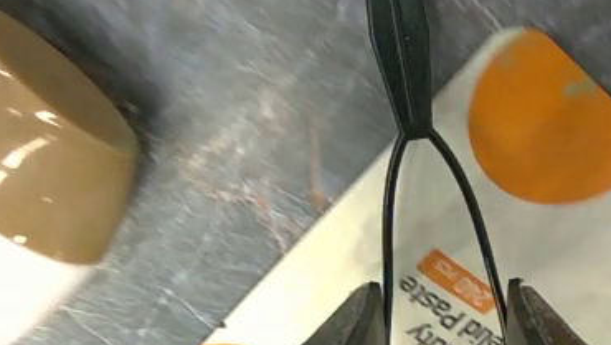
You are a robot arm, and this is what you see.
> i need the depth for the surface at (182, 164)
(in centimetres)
I'd say 15.3 cm.
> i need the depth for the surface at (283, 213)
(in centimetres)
I'd say 15.6 cm.
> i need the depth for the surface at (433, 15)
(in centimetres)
I'd say 13.3 cm.
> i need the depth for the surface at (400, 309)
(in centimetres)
I'd say 16.2 cm.
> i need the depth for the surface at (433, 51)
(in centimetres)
I'd say 13.6 cm.
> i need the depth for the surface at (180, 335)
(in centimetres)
I'd say 17.5 cm.
